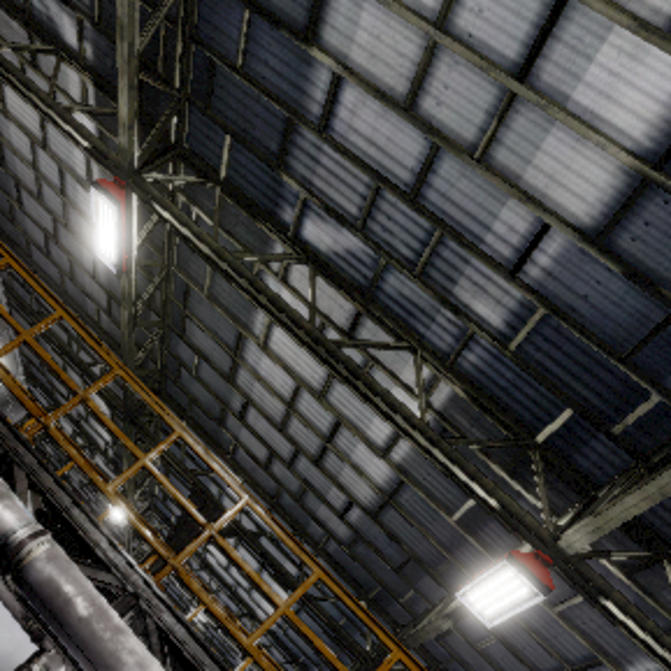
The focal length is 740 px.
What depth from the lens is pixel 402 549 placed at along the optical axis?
1365 cm

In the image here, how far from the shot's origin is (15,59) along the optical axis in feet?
43.9

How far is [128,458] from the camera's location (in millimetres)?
18527

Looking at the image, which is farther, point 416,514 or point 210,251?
point 416,514

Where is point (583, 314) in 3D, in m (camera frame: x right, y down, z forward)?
(2.50, -0.19, 8.36)

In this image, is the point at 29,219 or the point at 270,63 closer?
the point at 270,63

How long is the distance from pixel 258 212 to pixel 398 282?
94.7 inches

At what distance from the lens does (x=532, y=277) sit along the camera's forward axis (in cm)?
851

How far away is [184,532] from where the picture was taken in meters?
15.4

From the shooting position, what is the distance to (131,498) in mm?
21029

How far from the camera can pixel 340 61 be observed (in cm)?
853

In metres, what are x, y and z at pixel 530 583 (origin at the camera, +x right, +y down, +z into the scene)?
(2.16, 2.88, 8.90)

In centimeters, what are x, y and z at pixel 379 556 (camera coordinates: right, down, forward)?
(76, 427, 1443)

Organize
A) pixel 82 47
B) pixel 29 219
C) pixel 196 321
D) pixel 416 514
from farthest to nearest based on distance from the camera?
pixel 29 219
pixel 196 321
pixel 416 514
pixel 82 47

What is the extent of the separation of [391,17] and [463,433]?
5528 mm

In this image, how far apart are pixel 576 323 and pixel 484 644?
25.0 ft

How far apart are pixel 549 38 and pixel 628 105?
0.89 m

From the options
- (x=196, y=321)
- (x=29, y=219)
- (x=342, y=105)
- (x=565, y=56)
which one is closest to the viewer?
(x=565, y=56)

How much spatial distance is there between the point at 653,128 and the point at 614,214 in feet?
2.77

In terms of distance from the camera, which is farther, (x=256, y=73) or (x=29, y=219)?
(x=29, y=219)

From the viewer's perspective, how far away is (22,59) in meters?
13.0

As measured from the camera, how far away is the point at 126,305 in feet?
43.2

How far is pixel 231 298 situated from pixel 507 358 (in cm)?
532
